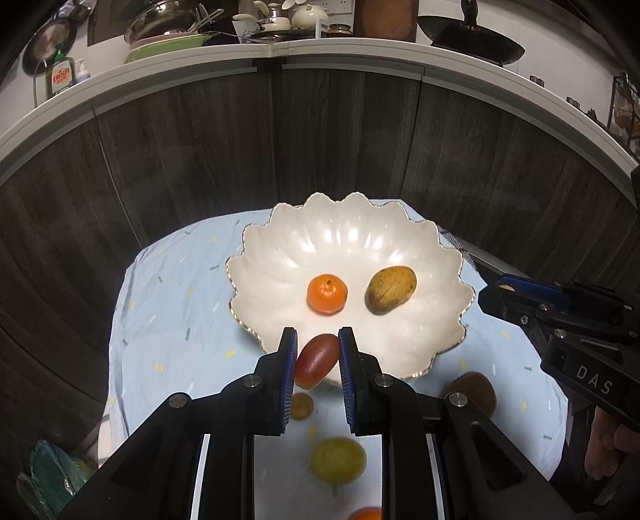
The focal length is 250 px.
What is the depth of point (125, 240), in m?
0.388
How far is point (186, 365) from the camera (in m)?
0.237
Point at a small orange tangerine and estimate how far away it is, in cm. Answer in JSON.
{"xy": [327, 293], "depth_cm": 27.1}
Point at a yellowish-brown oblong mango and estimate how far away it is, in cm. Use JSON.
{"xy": [392, 289], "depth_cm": 27.9}
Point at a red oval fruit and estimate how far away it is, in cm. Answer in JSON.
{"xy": [316, 360], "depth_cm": 10.5}
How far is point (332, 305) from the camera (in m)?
0.275
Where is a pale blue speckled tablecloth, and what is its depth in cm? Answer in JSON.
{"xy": [167, 304], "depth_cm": 28.8}
